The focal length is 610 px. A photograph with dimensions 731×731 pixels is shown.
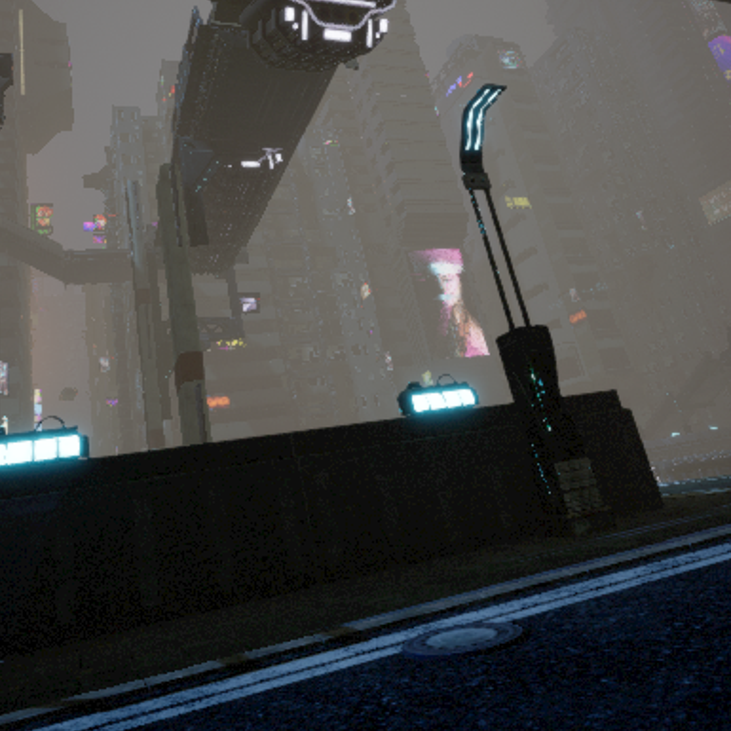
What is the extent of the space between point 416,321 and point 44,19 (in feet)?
199

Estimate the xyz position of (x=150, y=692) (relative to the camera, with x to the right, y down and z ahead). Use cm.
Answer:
(-144, 212, 411)

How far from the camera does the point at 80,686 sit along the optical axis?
14.9ft

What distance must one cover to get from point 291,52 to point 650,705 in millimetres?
19019

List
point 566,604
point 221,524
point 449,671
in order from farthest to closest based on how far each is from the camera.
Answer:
point 221,524 > point 566,604 > point 449,671

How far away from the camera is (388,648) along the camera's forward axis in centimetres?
418

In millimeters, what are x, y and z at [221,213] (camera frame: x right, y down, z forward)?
(-7473, -7838, 29783)

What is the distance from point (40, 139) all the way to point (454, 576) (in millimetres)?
84222

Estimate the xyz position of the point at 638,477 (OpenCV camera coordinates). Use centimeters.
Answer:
(434, 173, 1065)

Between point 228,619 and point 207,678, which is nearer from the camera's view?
point 207,678

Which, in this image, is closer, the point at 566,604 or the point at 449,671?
the point at 449,671

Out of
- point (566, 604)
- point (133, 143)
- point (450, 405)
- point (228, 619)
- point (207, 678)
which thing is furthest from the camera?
point (133, 143)

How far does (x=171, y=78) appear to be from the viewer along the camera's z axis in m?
67.5

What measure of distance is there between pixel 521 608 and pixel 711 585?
1.23 meters

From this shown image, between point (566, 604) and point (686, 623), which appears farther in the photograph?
point (566, 604)

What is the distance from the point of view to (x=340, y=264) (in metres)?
73.8

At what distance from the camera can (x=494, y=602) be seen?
5.26m

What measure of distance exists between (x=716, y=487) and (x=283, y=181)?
215 ft

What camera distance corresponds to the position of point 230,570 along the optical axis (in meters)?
7.64

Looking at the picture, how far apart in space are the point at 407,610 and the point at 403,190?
242 feet

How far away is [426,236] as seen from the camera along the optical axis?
76.8 m

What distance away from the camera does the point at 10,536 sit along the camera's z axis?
6732mm

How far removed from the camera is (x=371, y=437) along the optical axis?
29.7 ft
